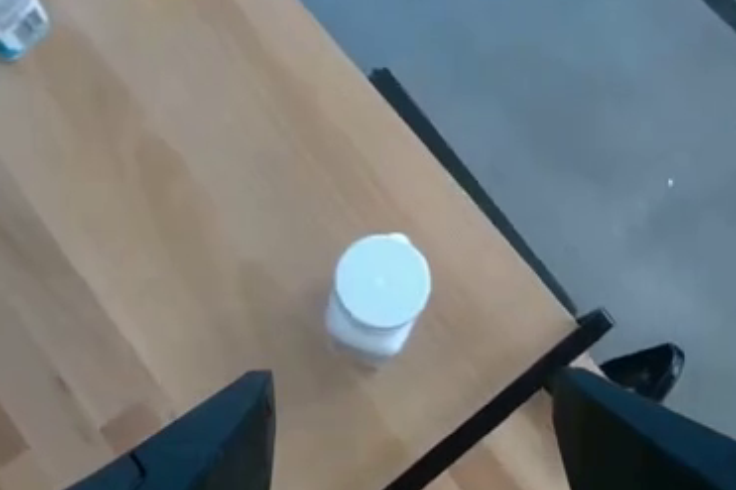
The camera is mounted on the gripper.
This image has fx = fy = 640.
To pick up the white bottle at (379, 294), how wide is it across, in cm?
4 centimetres

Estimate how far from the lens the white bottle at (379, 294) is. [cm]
26 centimetres

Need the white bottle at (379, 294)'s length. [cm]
5 centimetres

